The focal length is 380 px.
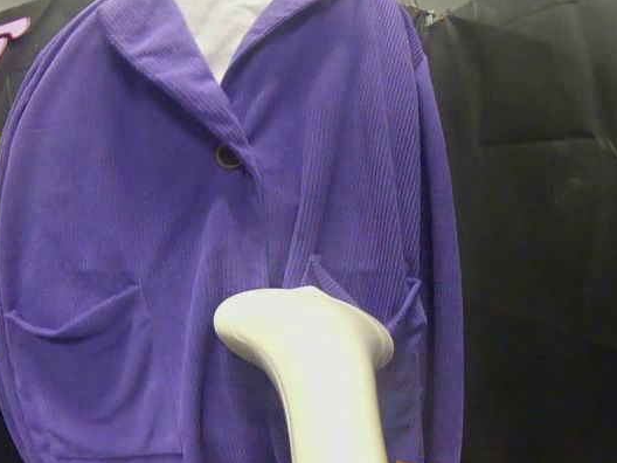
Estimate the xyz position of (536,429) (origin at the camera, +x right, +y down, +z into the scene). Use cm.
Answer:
(44.7, 42.7, 55.3)

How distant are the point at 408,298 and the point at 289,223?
3.99 inches

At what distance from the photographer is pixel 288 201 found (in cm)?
25.5

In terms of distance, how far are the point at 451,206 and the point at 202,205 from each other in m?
0.185

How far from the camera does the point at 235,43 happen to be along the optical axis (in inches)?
10.95

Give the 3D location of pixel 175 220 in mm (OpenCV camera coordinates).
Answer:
(-90, -11, 251)

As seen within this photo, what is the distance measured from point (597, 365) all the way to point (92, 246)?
2.303ft

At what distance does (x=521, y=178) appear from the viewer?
0.679 metres

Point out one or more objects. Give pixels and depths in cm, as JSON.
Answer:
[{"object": "white plastic garment steamer", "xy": [328, 453], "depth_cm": 10.3}, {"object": "purple ribbed jacket", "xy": [212, 251], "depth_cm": 24.3}]

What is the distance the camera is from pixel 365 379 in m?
0.134

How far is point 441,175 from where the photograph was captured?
0.285m

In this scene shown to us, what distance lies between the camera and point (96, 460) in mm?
217

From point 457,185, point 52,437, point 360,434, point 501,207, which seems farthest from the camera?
point 457,185

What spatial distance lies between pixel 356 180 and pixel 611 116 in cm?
53.8

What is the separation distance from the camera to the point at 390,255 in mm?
263

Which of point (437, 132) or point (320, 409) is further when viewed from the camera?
point (437, 132)

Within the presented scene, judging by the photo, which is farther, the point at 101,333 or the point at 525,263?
the point at 525,263

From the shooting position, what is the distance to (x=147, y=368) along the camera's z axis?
0.240 metres
